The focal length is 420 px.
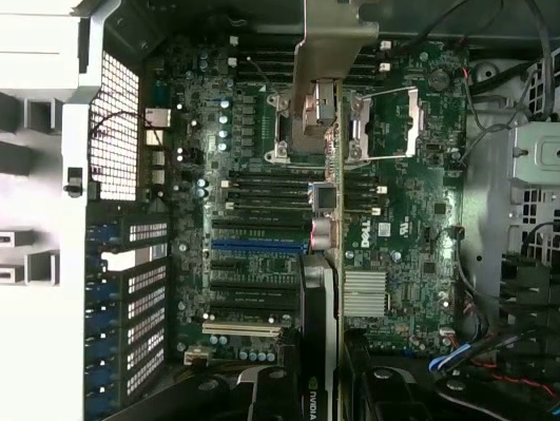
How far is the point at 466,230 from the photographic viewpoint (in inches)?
16.20

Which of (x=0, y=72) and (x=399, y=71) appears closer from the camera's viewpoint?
(x=399, y=71)

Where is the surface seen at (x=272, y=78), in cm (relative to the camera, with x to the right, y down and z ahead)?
(-0.7, -12.9, 41.0)

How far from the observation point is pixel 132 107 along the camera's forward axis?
0.373 meters

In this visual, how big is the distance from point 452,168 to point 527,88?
3.83 inches

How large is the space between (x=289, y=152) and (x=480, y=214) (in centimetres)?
20.3

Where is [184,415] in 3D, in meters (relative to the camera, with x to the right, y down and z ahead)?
(-0.020, 0.044, 0.088)

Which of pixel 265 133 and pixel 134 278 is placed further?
pixel 265 133

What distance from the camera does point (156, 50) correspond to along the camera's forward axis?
40.0cm

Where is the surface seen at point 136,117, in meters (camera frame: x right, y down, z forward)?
(-0.128, -0.083, 0.380)

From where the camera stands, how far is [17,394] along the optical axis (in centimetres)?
45.2

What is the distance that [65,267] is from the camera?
0.891ft

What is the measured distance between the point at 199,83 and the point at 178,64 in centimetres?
2.8

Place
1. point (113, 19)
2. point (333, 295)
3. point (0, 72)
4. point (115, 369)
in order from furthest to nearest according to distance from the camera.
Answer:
point (0, 72)
point (115, 369)
point (113, 19)
point (333, 295)

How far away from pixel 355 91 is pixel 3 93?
1.212 ft

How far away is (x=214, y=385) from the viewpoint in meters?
0.099

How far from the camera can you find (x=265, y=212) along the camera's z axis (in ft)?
1.352

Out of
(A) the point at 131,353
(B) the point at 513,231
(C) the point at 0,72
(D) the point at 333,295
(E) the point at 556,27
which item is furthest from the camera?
(C) the point at 0,72

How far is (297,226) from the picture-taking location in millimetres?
408

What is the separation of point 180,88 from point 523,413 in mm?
402

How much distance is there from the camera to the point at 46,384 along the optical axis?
44.9 centimetres

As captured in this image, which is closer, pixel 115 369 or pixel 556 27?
pixel 115 369

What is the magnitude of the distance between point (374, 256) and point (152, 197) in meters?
0.225
